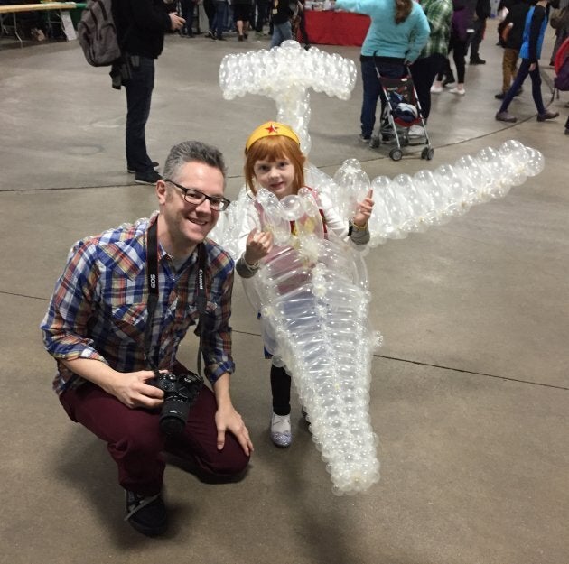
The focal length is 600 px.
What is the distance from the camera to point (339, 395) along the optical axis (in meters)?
1.63

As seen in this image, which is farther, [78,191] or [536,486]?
[78,191]

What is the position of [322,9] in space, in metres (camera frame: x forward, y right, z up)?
(11.66, 0.75, 5.31)

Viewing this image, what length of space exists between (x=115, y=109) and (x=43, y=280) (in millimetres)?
3986

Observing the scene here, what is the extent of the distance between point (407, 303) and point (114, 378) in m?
1.86

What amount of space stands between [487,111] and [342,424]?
6784 millimetres

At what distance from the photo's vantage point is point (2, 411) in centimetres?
220

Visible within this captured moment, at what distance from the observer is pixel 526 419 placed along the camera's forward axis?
2344 mm

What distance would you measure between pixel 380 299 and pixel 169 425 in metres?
1.81

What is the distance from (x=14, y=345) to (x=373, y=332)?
1565 mm

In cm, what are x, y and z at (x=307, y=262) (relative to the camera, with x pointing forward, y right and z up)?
(192, 7, 6)

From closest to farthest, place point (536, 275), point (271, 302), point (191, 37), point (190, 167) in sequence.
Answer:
1. point (190, 167)
2. point (271, 302)
3. point (536, 275)
4. point (191, 37)

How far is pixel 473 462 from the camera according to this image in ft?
6.97

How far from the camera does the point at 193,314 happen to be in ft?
6.02

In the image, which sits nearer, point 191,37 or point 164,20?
point 164,20

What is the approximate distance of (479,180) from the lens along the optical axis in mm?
2338

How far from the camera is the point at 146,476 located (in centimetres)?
171

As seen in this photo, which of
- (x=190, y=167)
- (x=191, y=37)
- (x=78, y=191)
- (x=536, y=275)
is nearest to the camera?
(x=190, y=167)

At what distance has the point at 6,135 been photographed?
18.0 feet

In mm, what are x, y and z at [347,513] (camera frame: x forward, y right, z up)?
(1896, 199, -734)

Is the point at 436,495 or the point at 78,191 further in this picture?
the point at 78,191

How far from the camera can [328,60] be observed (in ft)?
8.75

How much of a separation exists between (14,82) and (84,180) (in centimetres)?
372
